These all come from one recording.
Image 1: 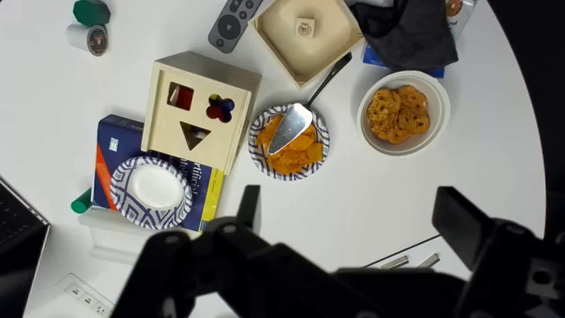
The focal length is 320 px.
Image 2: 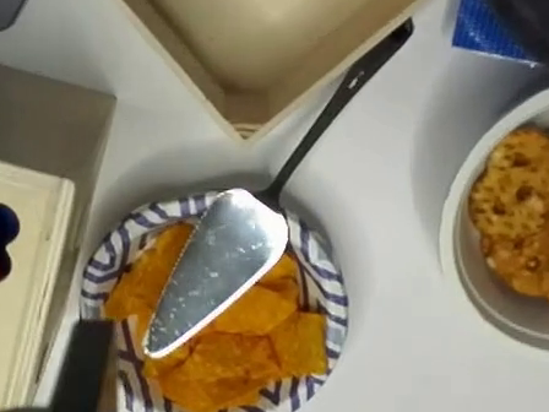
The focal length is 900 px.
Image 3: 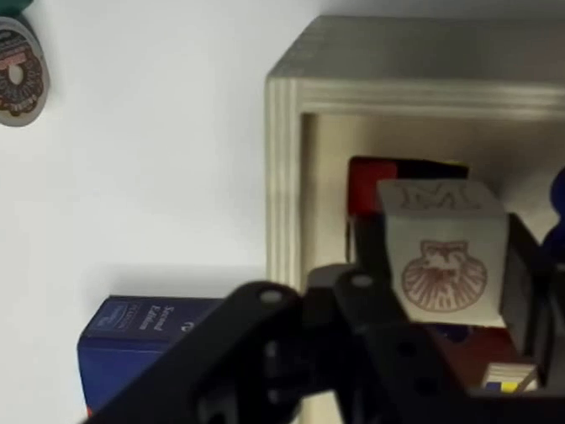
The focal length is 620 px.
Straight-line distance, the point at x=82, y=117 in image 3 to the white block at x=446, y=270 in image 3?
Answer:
232 mm
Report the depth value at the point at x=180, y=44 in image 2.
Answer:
465 mm
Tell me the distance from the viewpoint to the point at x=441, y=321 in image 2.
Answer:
545 mm
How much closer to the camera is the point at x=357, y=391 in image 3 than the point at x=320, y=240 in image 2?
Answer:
381 mm
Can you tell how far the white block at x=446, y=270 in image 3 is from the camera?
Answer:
152 mm
